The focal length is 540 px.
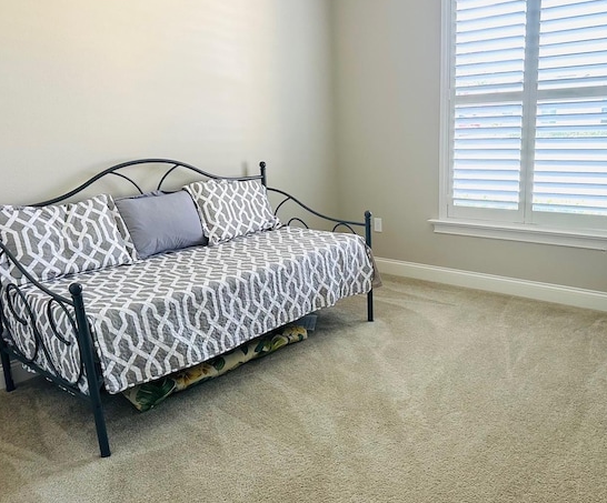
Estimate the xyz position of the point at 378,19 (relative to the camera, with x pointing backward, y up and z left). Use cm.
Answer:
(-387, 167, -54)

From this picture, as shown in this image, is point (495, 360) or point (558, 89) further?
point (558, 89)

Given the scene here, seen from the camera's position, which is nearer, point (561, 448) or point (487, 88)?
point (561, 448)

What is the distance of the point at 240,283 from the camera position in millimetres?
2465

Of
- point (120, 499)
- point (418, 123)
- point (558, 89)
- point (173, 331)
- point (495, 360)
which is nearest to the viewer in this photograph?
point (120, 499)

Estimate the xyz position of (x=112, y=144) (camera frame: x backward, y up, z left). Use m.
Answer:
(-2.94, 0.59, 1.05)

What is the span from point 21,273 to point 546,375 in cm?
242

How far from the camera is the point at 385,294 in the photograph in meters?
3.72

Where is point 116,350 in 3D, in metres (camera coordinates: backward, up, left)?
(-2.00, -0.37, 0.70)

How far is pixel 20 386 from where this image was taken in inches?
103

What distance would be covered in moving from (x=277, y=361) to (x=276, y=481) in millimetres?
943

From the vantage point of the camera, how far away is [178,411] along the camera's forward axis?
232 centimetres

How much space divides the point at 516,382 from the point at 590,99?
1706mm

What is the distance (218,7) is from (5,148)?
1.61 m

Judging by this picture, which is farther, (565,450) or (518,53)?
(518,53)

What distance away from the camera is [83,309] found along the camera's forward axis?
189cm

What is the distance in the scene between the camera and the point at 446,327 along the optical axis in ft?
10.2

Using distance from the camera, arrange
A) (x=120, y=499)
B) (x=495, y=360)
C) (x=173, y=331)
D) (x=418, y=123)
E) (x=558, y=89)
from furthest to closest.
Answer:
(x=418, y=123) > (x=558, y=89) > (x=495, y=360) > (x=173, y=331) > (x=120, y=499)

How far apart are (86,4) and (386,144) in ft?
7.28

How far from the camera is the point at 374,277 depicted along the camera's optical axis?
10.5 ft

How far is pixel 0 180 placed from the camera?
2.52 meters

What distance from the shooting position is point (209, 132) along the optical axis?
342 centimetres

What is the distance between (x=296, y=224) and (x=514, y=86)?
1.77 meters
